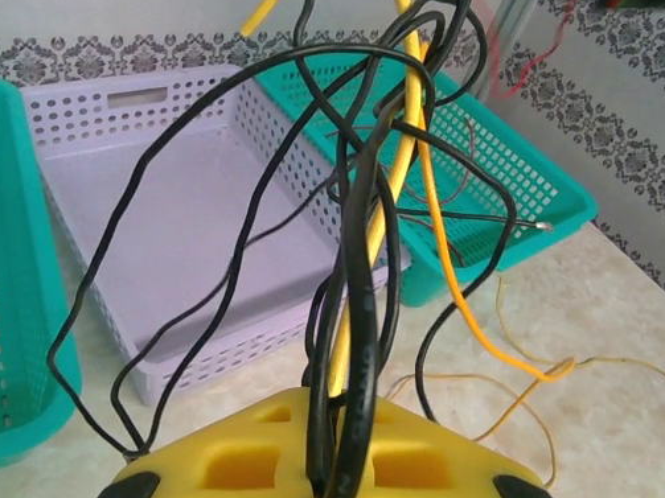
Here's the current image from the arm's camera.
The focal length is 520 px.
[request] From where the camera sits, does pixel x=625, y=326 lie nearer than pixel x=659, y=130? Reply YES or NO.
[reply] YES.
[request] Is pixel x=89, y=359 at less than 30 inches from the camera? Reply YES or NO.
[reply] YES.
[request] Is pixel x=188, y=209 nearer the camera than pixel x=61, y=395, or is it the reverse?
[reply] Pixel x=61, y=395.
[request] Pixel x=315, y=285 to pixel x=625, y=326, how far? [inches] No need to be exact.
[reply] 15 inches.
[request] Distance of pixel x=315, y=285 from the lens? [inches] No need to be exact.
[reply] 21 inches.
